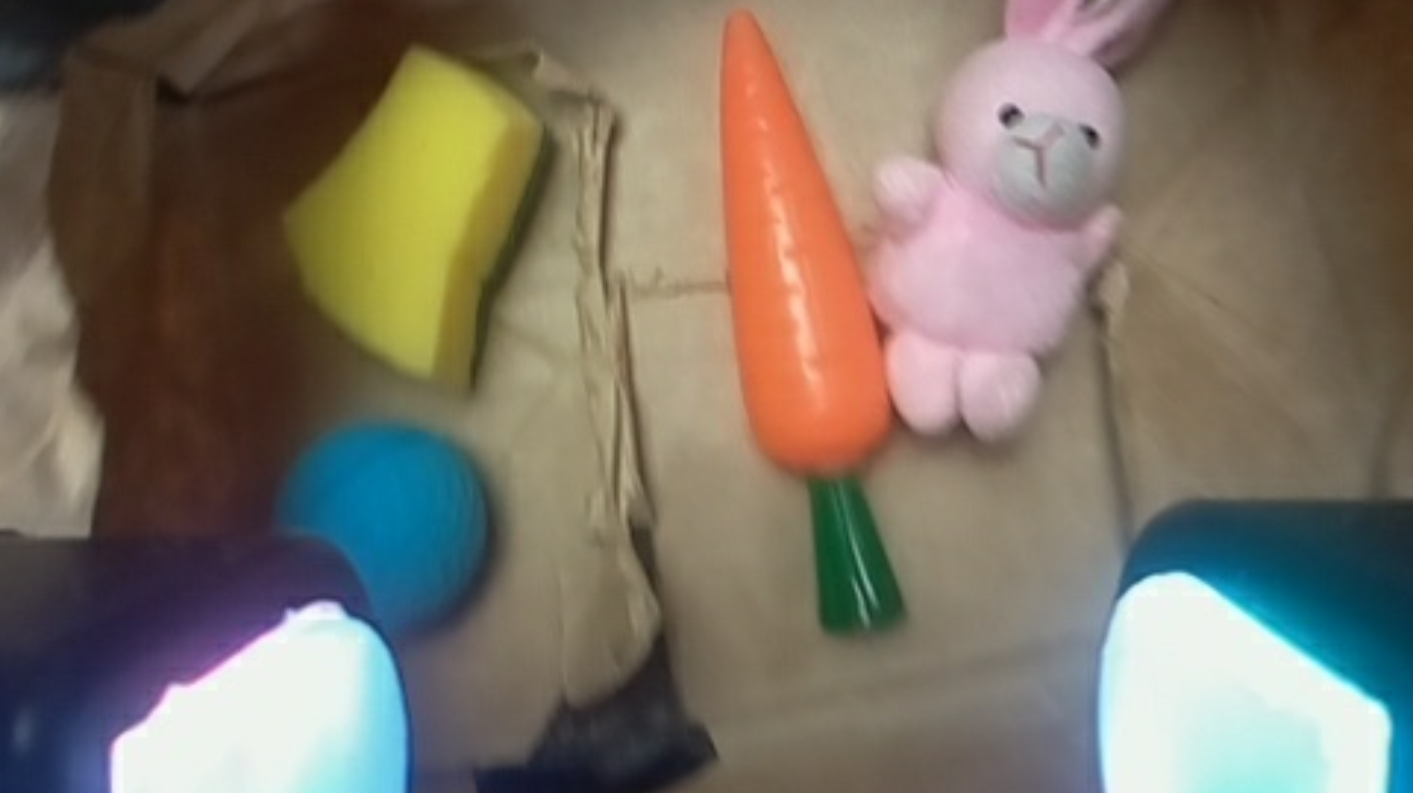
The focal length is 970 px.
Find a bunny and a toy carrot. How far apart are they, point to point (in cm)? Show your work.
Bunny: pixel (988, 251), depth ≈ 18.2 cm
Toy carrot: pixel (806, 339), depth ≈ 19.2 cm
Difference in the image plane ≈ 3.8 cm
Depth difference = 19.2 - 18.2 = 1.0 cm
Distance = √(difference in the image plane² + depth difference²) = √(3.8² + 1.0²) = 3.9 cm
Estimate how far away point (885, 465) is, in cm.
20.7
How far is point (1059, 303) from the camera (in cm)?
18.6
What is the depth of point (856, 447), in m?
0.192
